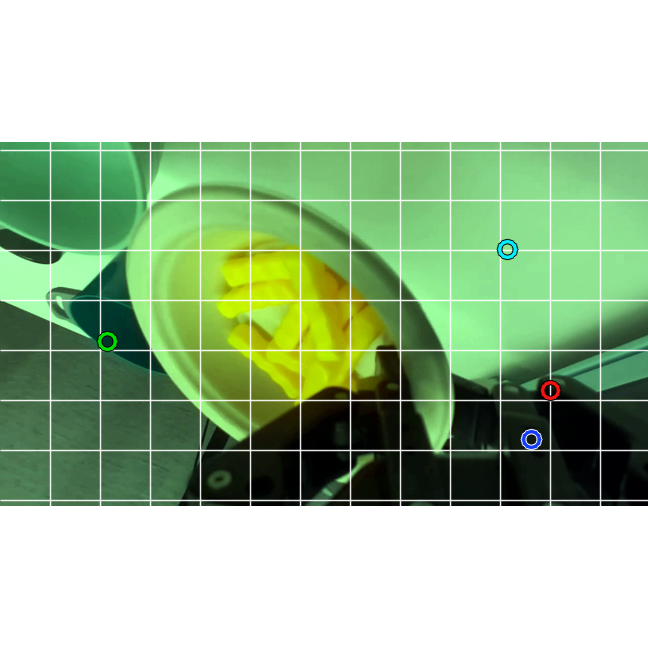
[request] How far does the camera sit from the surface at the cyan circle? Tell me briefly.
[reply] About 0.24 meters.
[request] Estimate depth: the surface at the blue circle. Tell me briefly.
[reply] Roughly 0.09 meters.
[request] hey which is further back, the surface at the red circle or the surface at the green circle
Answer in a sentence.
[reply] That would be the surface at the green circle.
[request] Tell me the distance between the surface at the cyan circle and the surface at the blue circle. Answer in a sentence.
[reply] The distance is about 0.18 meters.
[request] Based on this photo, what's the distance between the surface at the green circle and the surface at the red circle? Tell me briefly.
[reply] approx 0.38 meters
